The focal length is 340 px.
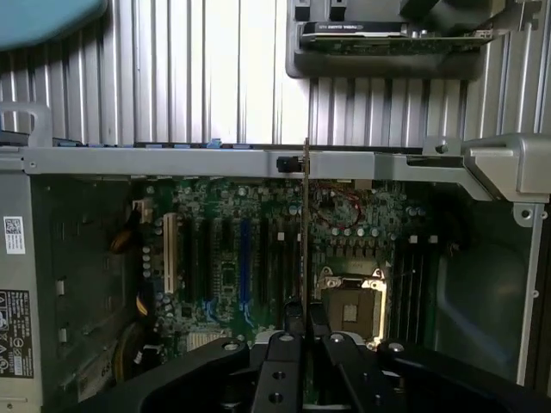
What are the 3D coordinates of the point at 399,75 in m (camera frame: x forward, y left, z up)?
(0.359, -0.133, 0.144)

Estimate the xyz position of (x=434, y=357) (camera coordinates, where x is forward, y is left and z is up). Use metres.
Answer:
(0.095, -0.045, -0.042)

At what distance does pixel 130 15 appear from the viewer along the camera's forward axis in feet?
1.198

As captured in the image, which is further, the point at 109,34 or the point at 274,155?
the point at 109,34

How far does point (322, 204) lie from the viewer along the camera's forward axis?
1.177ft

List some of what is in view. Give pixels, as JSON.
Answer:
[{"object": "ram", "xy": [307, 232]}]

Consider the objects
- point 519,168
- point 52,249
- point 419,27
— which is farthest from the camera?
point 419,27

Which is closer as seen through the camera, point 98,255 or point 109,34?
point 98,255

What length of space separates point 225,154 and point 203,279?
205mm

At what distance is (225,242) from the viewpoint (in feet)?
1.210

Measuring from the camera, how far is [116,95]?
0.374 meters

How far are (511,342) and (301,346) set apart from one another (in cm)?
20.1

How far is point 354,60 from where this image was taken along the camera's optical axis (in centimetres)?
35.1

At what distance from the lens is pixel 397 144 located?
1.207 feet

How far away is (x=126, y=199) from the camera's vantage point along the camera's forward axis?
1.162ft

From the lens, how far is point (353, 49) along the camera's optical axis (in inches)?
12.38

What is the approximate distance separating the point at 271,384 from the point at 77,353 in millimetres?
268

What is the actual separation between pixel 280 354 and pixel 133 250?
0.309 metres
